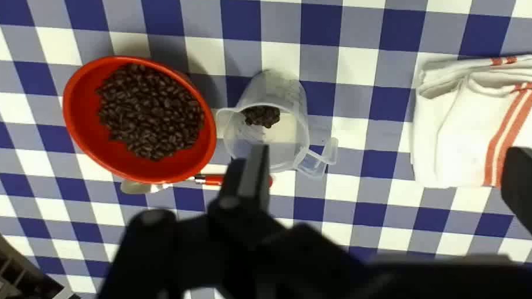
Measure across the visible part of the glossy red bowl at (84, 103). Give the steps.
True span ≈ 16.2 cm
Edge pixels: (66, 83), (211, 155)
Span in the image = sqrt((211 - 66)^2 + (155 - 83)^2) = 162 px
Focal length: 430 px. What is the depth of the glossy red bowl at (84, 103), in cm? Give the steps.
Distance = focal length * true span / span in the image = 430 * 16.2 / 162 = 43.0 cm
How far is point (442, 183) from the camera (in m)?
0.500
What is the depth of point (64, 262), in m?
0.685
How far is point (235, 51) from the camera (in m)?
0.451
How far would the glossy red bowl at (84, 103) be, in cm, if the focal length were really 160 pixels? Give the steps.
Distance = focal length * true span / span in the image = 160 * 16.2 / 162 = 16.0 cm
